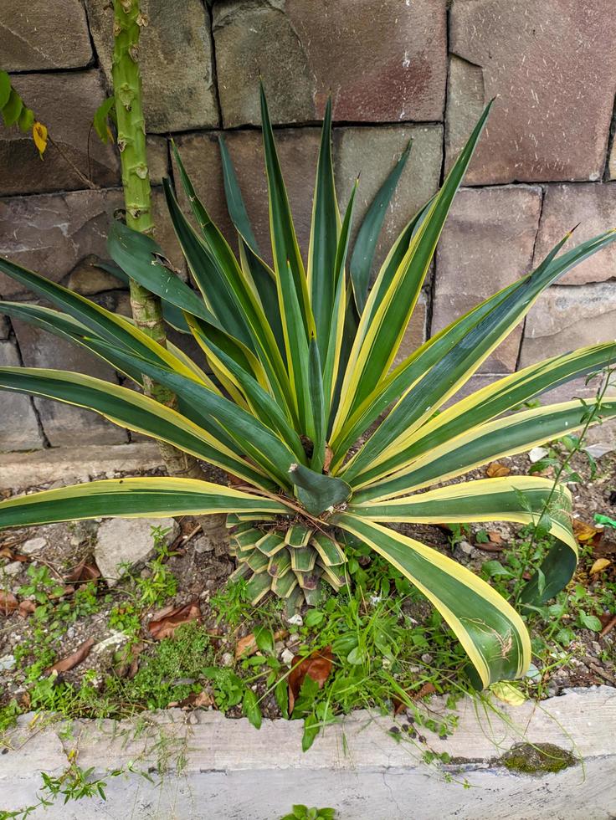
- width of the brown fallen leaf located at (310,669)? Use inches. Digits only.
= 1.9
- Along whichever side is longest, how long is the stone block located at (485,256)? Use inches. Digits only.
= 11.3
